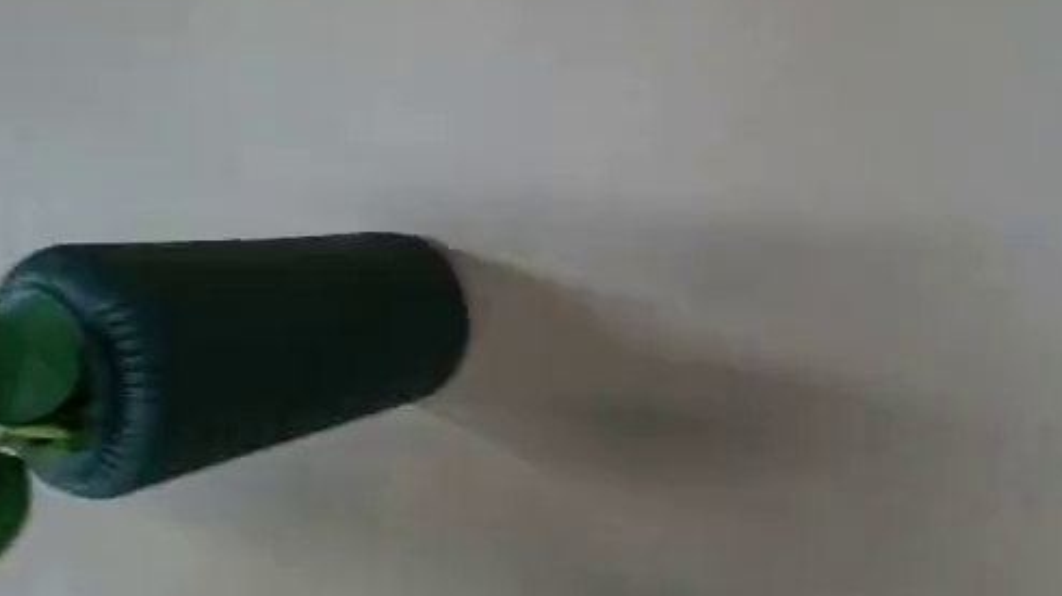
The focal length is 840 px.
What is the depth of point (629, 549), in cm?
43.9
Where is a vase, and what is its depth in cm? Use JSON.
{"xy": [252, 352], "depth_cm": 33.7}
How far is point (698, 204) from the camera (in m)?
0.405
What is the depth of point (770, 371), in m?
0.398
